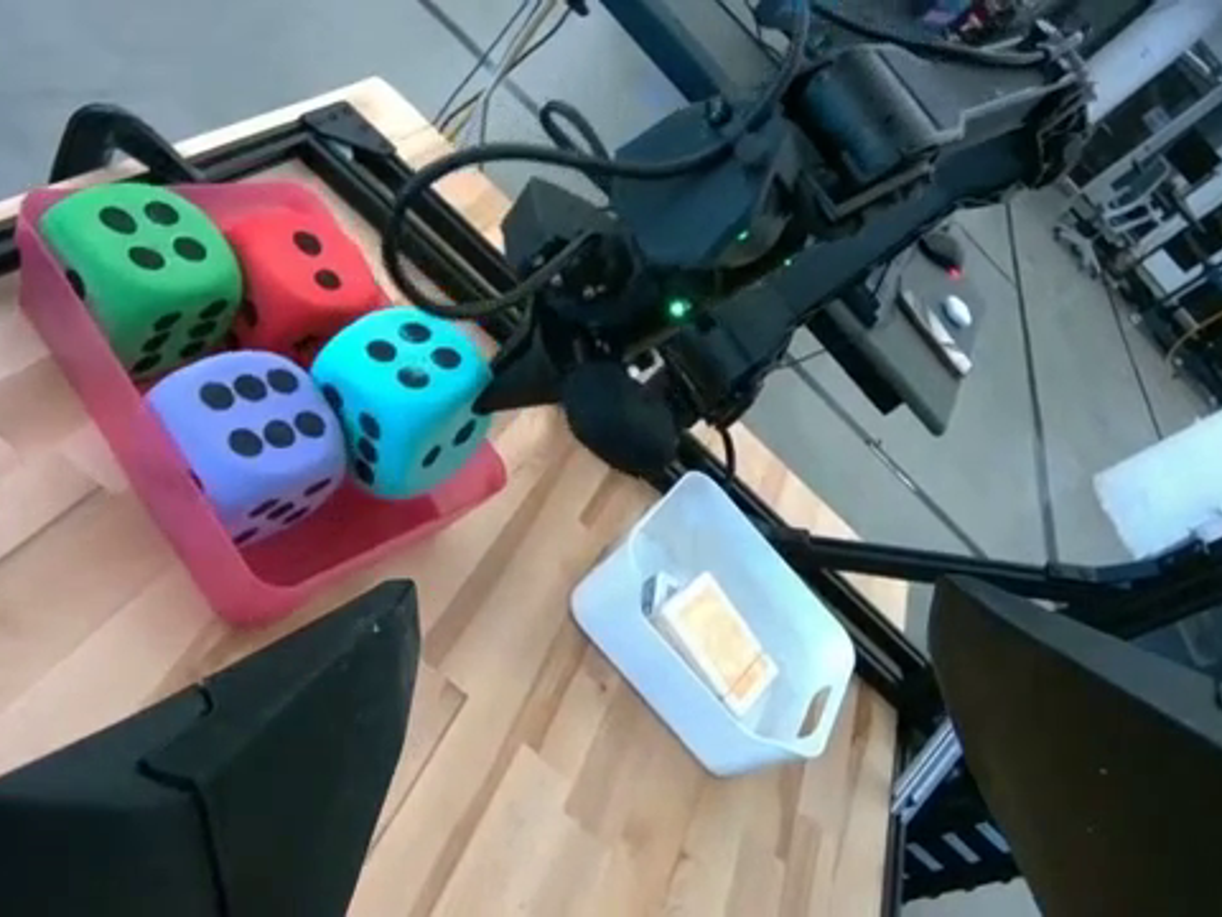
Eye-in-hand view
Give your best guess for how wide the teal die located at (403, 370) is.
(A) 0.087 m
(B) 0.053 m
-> (A)
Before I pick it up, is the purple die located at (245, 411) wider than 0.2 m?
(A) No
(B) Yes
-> (A)
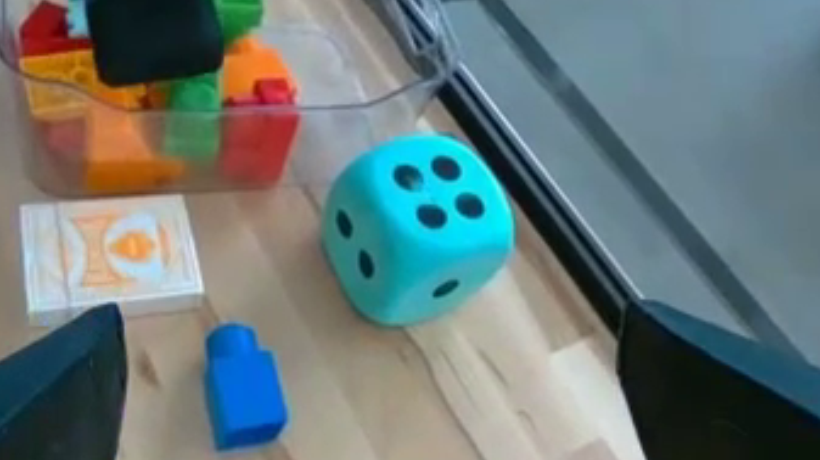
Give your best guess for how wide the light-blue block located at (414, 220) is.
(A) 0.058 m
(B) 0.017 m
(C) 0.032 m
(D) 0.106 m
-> (D)
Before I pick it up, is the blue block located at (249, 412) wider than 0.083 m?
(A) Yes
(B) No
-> (B)
